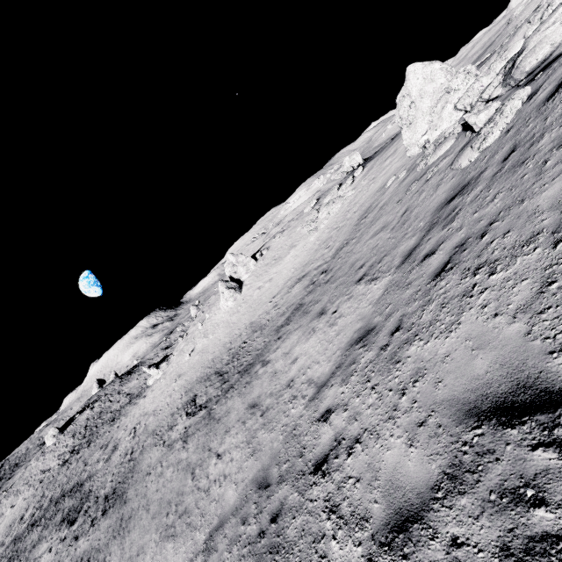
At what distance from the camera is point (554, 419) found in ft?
7.78

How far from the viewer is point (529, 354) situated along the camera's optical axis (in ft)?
9.43

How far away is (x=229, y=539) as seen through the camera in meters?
6.16

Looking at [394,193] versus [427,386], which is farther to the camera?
[394,193]

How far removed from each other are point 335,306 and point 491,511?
7581mm

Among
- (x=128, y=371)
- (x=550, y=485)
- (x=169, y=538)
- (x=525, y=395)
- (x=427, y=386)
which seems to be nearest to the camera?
(x=550, y=485)

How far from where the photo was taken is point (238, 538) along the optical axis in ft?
19.3

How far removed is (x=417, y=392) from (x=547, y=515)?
1.93 metres

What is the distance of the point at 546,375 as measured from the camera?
8.59ft

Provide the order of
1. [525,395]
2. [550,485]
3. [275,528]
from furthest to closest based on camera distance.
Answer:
[275,528]
[525,395]
[550,485]

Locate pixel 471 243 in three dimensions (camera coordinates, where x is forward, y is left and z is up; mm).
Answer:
(4926, -3348, 654)

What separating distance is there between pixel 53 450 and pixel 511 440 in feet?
213

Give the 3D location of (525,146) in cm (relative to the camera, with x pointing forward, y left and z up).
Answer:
(529, -461, 254)

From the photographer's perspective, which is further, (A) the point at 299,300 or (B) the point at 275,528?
(A) the point at 299,300

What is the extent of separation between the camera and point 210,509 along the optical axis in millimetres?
7992

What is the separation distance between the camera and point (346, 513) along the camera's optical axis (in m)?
3.90

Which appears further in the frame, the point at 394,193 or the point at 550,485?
the point at 394,193

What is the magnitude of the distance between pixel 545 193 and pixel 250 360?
559 inches

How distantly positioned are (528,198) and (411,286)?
2455 mm

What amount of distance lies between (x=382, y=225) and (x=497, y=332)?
862 centimetres

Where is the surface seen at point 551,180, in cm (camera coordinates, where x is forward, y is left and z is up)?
(405, -389, 145)

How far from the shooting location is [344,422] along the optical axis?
523 centimetres

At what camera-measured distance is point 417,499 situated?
3.07 m
